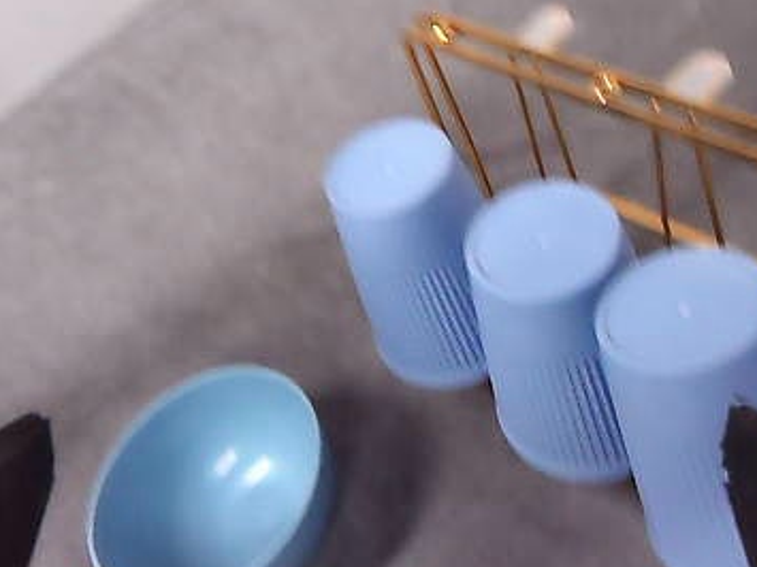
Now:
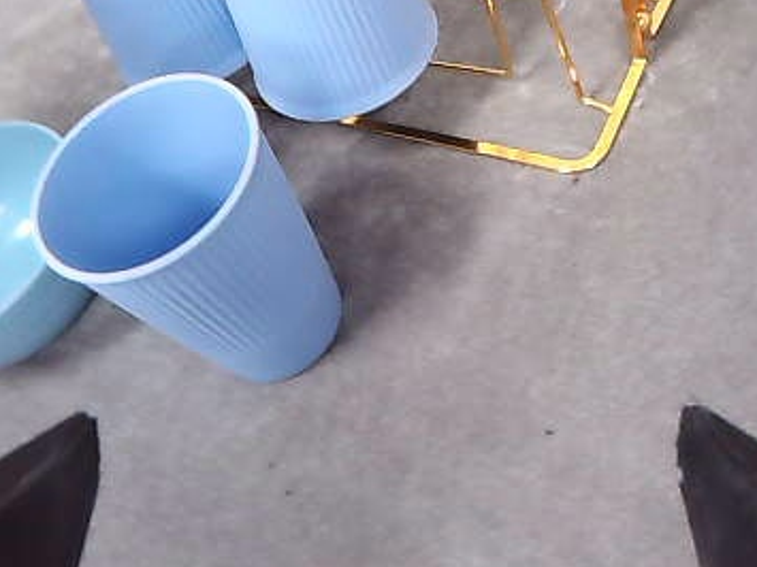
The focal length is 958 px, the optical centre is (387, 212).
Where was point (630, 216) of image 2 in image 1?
hidden
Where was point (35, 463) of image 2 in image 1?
on the gripper
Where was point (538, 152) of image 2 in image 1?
hidden
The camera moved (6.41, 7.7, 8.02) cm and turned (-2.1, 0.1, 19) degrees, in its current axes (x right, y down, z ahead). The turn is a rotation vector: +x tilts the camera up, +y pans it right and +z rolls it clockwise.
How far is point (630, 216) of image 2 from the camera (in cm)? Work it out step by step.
In image 1: hidden, so can't triangulate
Depth by eye ≈ 34.2 cm
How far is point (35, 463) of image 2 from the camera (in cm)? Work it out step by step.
In image 1: it moves with the camera, so can't triangulate
Depth by eye ≈ 10.6 cm
